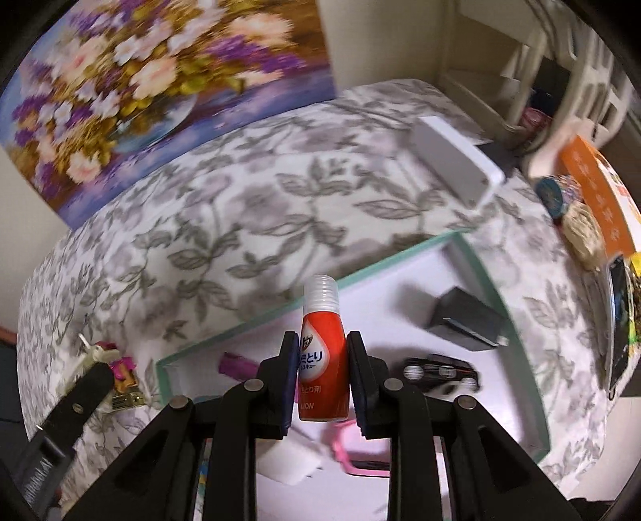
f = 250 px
Question: what is distance between the black toy car at column 441, row 373 and the dark box at column 467, row 321
Use cm. Reply in plain English.
Answer: Somewhere around 4.0 centimetres.

Question: In this picture, how far from the camera is point column 228, row 316? Use cm. Reply in plain English.
Answer: Approximately 21.3 centimetres.

Question: how far is it the floral bedspread at column 240, row 192 to the red bottle at column 323, row 353
Use cm. Reply in plain English.
Answer: Roughly 22.0 centimetres in a straight line.

Question: What's nearer the camera in this picture, point column 373, row 68 or the dark box at column 467, row 321? Reply in plain English.
Answer: The dark box at column 467, row 321, by the look of it.

Question: Report the depth value at the floral bedspread at column 240, row 192. Use cm. Reply in plain English.
Answer: 26.1 centimetres from the camera.

Question: In terms of distance to the camera, which is greater: the black toy car at column 441, row 373 or the red bottle at column 323, row 353? Reply in plain English.
Answer: The black toy car is the farther one.

